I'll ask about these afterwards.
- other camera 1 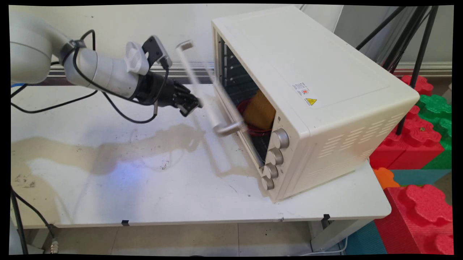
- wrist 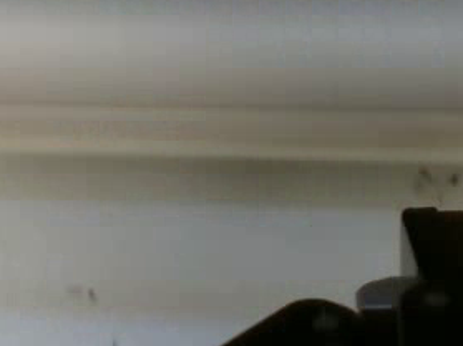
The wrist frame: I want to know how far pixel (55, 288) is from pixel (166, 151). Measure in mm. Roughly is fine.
73 mm

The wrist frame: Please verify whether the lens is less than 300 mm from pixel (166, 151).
No

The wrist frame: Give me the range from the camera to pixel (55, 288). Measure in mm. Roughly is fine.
406 mm

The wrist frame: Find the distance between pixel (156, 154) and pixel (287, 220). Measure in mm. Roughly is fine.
65 mm

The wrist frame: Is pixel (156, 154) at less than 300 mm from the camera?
No

